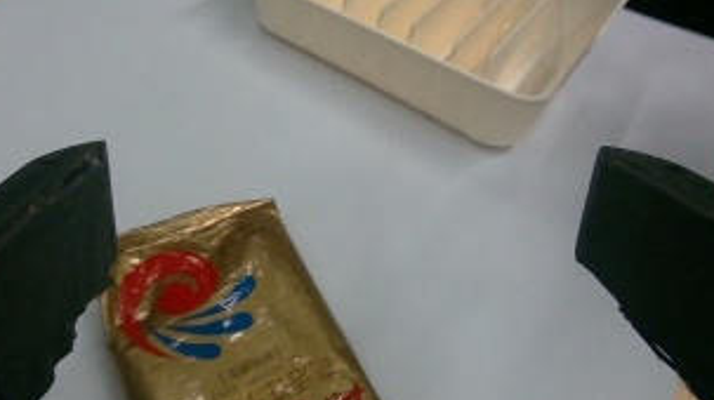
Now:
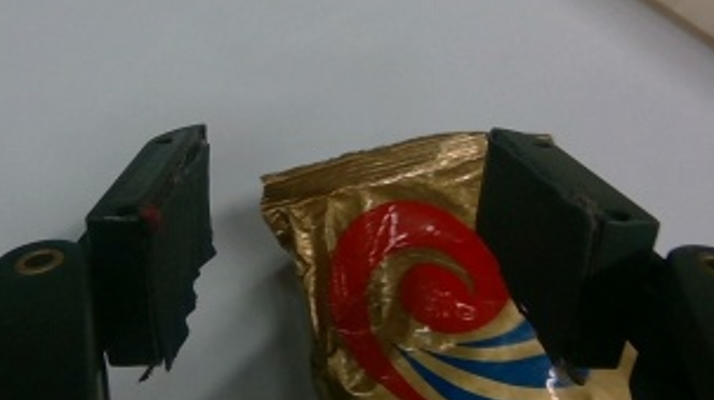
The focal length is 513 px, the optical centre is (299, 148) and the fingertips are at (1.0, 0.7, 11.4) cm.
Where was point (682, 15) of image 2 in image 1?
[404, 100]
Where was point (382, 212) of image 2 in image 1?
[152, 260]
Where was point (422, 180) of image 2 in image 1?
[182, 237]
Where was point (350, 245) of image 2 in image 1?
[131, 281]
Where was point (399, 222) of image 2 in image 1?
[161, 264]
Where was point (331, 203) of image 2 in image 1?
[123, 258]
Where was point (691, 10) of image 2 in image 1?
[407, 97]
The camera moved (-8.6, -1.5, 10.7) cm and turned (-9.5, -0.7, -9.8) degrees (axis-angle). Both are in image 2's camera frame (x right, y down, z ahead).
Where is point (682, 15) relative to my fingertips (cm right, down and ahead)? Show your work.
In image 1: (404, 100)
Lens distortion: small
With the camera's turn undone = (404, 100) rotated by (9.5, 0.7, 9.8) degrees = (428, 32)
Shift in x = 428 - 682 = -254 px
Pixels from centre = 428 - 299 = 129 px
Depth = (focal length * move right - pixels from centre * move ahead) / shift = (513 * (-8.6) - 129 * 10.7) / (-254) = (-4411.8 - 1380.3) / (-254) = -5792.1 / (-254) = 22.8 cm
Right of the camera: about 17.2 cm
Down from the camera: about -6.0 cm
Offset = (right, down, depth) - fingertips = (17.2, -6.0, 22.8) - (1.0, 0.7, 11.4) = (16.2, -6.7, 11.4) cm
Is that point where the fingertips would close? no
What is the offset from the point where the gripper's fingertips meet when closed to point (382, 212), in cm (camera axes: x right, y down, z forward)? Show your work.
In image 1: (152, 260)
Lens distortion: small
With the camera's turn undone = (152, 260) rotated by (9.5, 0.7, 9.8) degrees = (152, 148)
Shift in x = 152 - 382 = -230 px
Pixels from centre = 152 - 299 = -147 px
Depth = (focal length * move right - pixels from centre * move ahead) / shift = (513 * (-8.6) - (-147) * 10.7) / (-230) = (-4411.8 - (-1572.9)) / (-230) = -2838.9 / (-230) = 12.3 cm
Right of the camera = (x - centre x) * depth / focal length = (382 - 299) * 12.3 / 513 = 2.0 cm
Down from the camera = (y - centre y) * depth / focal length = (212 - 148) * 12.3 / 513 = 1.5 cm
Offset = (right, down, depth) - fingertips = (2.0, 1.5, 12.3) - (1.0, 0.7, 11.4) = (1.0, 0.8, 0.9) cm
Is that point where the fingertips would close? maybe
